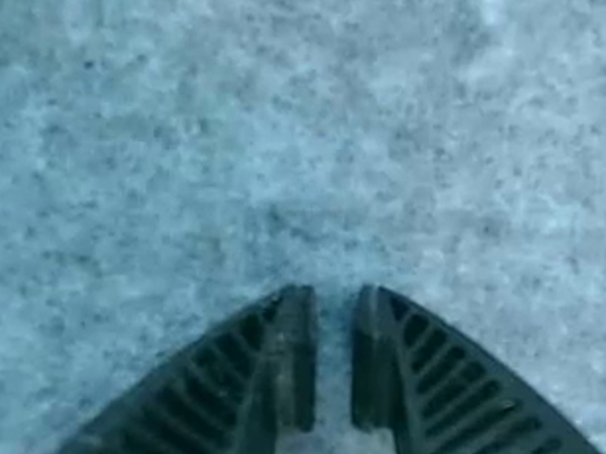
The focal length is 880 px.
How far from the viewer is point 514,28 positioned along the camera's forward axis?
0.377 feet

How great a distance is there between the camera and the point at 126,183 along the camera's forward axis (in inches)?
4.63

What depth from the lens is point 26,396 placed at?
0.12 m

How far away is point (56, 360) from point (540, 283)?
66 mm

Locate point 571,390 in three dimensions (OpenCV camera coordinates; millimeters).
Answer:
(38, 23, 125)

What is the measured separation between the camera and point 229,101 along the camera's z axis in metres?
0.12

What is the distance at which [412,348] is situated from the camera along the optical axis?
0.352 feet

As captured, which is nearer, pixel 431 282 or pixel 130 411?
pixel 130 411

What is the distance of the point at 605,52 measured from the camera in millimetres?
116

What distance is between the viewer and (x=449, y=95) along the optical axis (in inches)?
4.57

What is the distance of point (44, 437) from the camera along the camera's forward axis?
124 mm

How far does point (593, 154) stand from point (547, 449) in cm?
4.5

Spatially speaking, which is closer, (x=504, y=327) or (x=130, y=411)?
(x=130, y=411)

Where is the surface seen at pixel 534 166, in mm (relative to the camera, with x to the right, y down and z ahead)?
(32, -8, 119)

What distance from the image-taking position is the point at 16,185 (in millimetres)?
117

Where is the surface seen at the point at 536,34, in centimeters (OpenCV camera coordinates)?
(3.1, -2.6, 11.5)

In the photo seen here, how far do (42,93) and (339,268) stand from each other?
0.04 metres

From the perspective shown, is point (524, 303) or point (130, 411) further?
point (524, 303)
